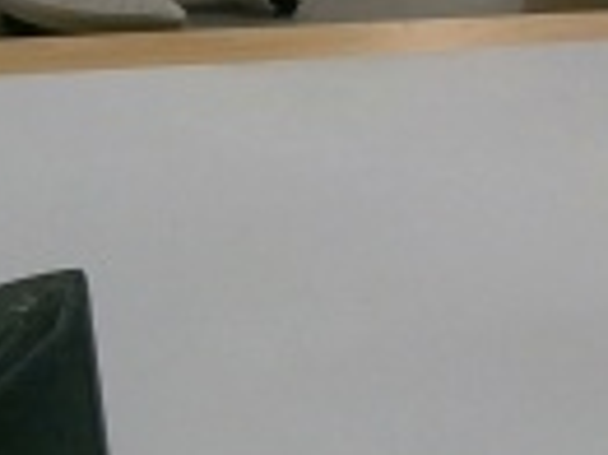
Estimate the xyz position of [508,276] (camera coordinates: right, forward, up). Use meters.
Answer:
(0.062, 0.299, -0.015)

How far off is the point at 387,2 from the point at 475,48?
1186 millimetres

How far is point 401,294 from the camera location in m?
0.291

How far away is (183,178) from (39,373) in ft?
0.889

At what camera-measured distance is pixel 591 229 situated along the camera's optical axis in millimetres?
323

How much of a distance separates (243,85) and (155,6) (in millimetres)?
1580

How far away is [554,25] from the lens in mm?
539

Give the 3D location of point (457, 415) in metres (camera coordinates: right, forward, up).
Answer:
(0.038, 0.246, -0.047)

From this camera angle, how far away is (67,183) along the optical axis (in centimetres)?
34.5

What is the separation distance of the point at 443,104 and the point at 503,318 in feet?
0.485

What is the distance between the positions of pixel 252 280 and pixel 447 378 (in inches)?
2.70

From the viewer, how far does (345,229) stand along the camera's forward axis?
12.66 inches

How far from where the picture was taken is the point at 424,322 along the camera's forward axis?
279mm

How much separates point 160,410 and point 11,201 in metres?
0.114

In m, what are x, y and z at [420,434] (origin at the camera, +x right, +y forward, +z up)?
(0.028, 0.241, -0.050)

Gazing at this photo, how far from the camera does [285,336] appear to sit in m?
0.274

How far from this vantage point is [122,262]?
30.4 cm

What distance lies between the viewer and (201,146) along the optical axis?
1.215 ft
